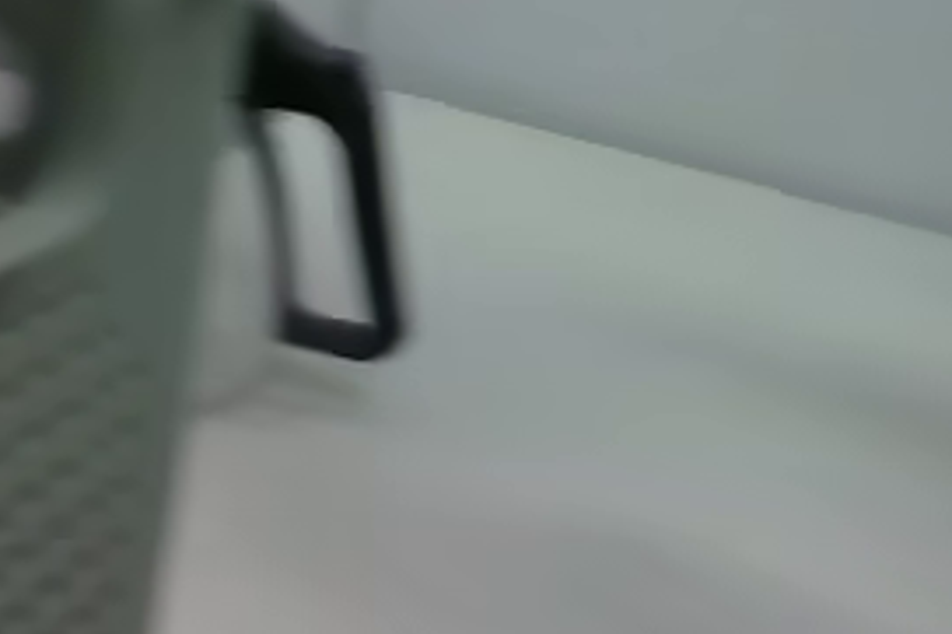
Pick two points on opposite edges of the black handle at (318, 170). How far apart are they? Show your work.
Physical size ~ 10.2 cm
Edge pixels: (299, 27), (344, 360)
Size in pixels = sqrt((344 - 299)**2 + (360 - 27)**2) = 336 px
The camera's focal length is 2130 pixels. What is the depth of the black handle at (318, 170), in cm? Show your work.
Depth = focal length * physical size / size in pixels = 2130 * 10.2 / 336 = 64.7 cm
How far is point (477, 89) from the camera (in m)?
1.011
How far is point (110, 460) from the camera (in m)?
0.348
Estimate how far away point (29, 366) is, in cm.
31.4
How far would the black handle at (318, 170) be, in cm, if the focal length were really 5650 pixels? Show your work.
Depth = focal length * physical size / size in pixels = 5650 * 10.2 / 336 = 171.5 cm
